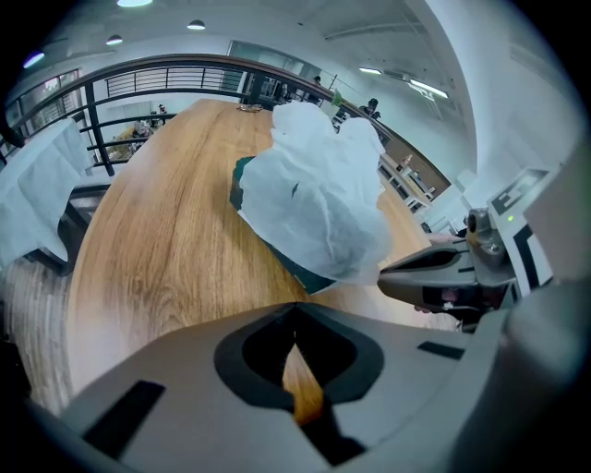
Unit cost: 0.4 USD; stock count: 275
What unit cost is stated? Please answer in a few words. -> 0.4 USD
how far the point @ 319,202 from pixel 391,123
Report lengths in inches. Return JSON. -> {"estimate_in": 223.2}
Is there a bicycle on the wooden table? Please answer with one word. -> No
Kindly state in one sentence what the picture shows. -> The picture shows a wide-angle view of a wooden table holding a crumpled white item on top of a dark green object, with gripper devices in the foreground.
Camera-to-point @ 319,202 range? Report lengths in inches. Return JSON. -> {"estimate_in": 4.3}
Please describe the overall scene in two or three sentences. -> A wooden table stands in a bright indoor space with white walls, ceiling lights and a dark railing. A crumpled white, sheet-like item rests on a dark green object on the table. Parts of gripper devices are visible at the bottom and right of the view.
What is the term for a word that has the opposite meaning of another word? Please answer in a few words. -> An antonym
